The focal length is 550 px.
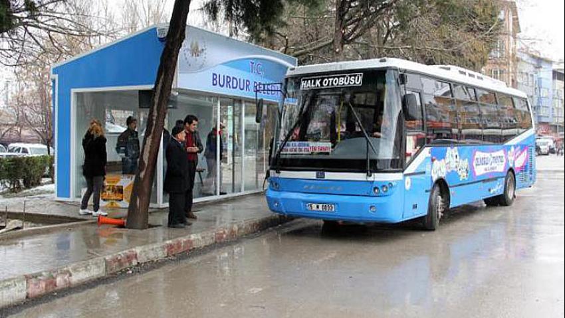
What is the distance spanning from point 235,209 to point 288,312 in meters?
6.64

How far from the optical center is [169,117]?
40.5ft

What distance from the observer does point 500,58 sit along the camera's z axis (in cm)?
2308

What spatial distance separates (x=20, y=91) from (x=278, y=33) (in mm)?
19913

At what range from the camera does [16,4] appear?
30.2ft

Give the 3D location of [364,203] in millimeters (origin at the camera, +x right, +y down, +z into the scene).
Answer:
(1301, 706, 8688)

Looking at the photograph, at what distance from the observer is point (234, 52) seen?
13141mm

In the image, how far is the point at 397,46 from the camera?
65.3 feet

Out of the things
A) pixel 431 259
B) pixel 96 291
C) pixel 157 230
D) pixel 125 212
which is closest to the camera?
pixel 96 291

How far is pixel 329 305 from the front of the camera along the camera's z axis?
18.5ft

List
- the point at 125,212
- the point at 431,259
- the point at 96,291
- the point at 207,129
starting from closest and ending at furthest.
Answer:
the point at 96,291 → the point at 431,259 → the point at 125,212 → the point at 207,129

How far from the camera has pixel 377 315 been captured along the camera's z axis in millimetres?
5301

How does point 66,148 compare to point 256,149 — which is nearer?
point 66,148

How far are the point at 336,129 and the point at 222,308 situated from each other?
14.3ft

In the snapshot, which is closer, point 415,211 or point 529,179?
point 415,211

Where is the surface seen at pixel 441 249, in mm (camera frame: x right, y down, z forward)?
(2475, 1406, 8523)

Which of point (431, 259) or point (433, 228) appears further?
point (433, 228)

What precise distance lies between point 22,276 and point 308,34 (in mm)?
16508

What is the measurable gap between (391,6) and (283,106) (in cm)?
783

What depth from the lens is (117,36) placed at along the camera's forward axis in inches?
749

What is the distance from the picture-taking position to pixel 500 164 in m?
13.2

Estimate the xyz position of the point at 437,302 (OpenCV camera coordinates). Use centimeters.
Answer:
(162, 150, 571)

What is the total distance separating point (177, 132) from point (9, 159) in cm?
997
